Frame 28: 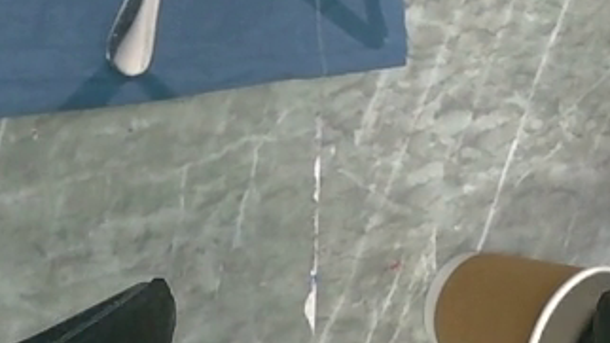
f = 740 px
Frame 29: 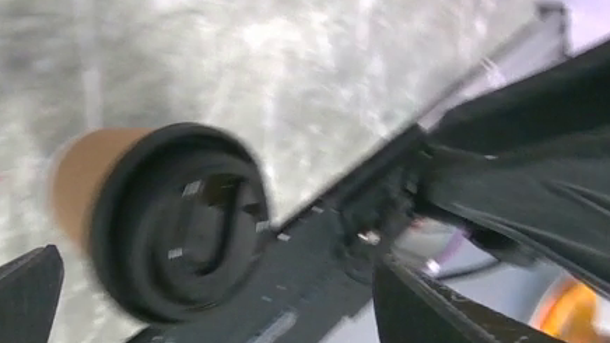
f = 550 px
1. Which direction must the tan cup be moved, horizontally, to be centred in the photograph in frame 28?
left
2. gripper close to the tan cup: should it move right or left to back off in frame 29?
right
